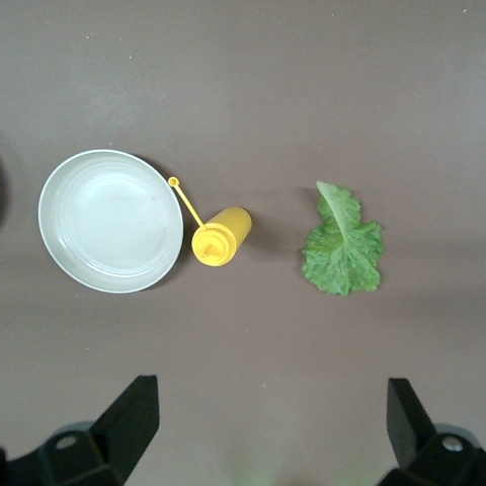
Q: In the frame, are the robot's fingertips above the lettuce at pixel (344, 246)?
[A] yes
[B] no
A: B
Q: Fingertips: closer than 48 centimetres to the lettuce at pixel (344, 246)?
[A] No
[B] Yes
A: B
